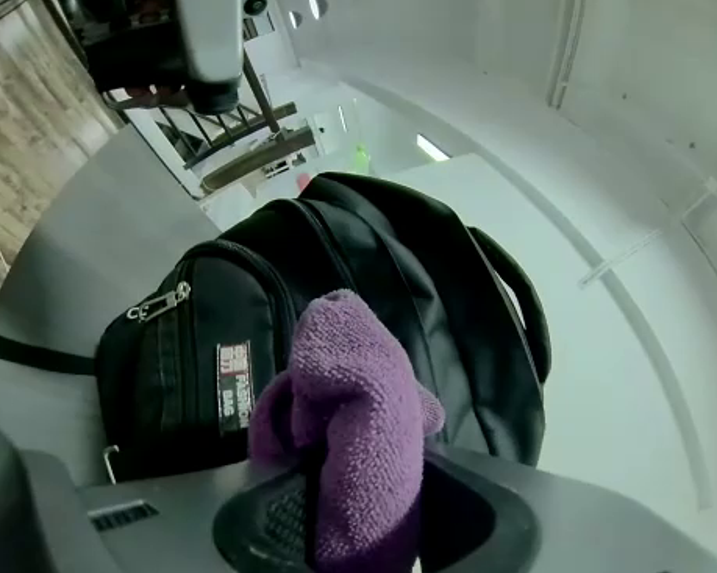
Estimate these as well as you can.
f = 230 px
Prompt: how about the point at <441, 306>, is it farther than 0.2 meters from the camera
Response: nope

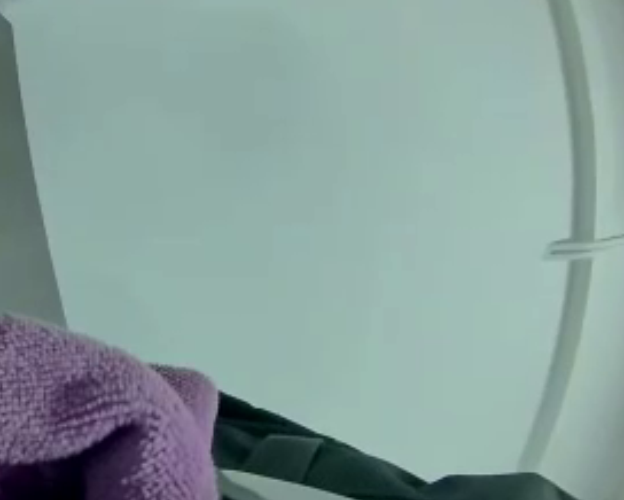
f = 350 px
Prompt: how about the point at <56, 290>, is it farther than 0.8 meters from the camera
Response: nope

